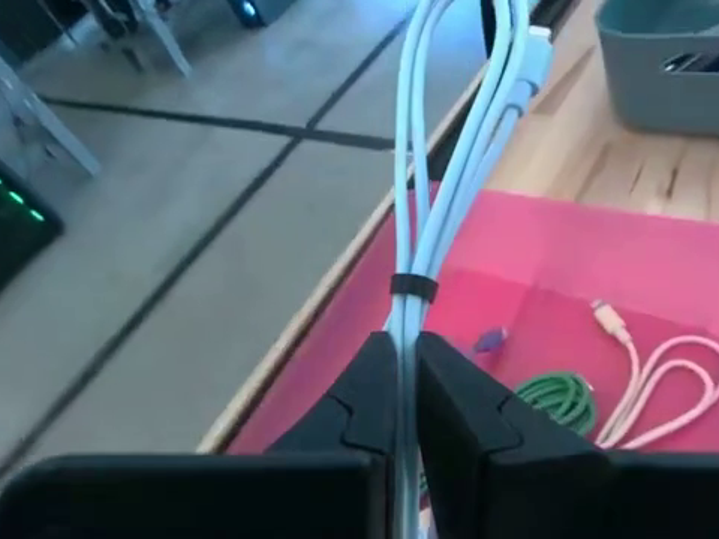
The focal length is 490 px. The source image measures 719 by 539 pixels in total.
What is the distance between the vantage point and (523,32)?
0.111 m

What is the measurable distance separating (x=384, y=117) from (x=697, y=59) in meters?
1.795

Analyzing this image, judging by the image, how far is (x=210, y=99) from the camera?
8.787 ft

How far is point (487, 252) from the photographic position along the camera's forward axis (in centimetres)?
30.0

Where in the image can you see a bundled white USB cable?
(454, 183)

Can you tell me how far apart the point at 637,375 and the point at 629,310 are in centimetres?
4.1

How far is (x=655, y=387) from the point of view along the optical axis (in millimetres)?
236

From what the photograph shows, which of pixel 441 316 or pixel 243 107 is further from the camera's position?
pixel 243 107

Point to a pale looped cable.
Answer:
[671, 373]

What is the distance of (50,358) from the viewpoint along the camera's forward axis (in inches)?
67.47

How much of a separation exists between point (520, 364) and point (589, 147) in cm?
18.7

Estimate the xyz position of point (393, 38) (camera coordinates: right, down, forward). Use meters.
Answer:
(0.169, -1.165, 2.446)

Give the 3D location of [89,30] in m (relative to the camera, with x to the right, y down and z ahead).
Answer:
(-2.089, -1.844, 3.737)

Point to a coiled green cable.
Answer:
(560, 404)

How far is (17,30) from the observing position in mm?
3297

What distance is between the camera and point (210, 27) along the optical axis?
3493 mm

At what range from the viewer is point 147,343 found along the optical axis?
1584mm

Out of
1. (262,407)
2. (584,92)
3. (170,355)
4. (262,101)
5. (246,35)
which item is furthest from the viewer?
(246,35)

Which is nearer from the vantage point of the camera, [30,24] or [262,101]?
[262,101]

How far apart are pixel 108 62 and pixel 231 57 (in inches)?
52.34
